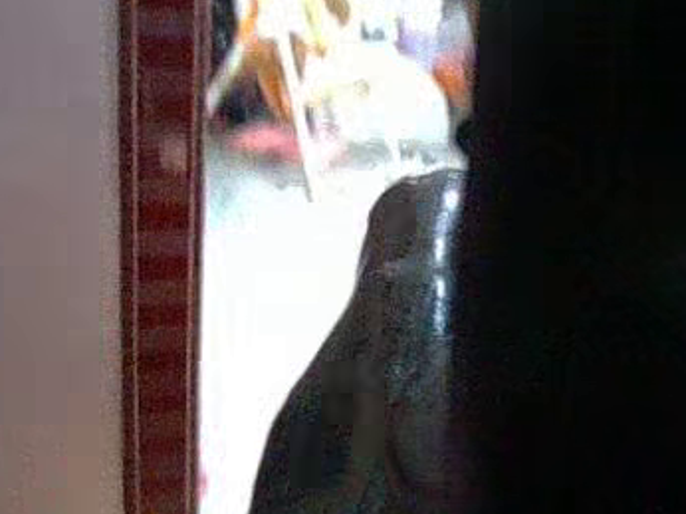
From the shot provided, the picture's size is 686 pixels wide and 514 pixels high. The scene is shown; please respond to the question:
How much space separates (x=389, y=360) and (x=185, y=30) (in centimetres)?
67.1

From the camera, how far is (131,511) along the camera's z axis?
912mm

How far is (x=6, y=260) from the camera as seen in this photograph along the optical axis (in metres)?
0.770

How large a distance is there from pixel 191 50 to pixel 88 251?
0.693ft

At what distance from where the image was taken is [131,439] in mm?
871

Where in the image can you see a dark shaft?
(647,124)

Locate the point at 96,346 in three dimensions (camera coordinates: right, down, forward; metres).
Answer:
(-0.233, 0.083, 0.822)

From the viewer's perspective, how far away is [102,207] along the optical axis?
0.758m

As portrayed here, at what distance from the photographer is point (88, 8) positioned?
675mm

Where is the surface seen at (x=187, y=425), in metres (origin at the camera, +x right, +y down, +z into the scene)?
(-0.156, 0.170, 0.872)

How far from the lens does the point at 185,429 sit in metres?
0.874

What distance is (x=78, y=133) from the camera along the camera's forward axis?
724mm

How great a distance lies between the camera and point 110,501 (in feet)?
2.969

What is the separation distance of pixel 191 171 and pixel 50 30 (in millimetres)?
163

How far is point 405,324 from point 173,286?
750mm
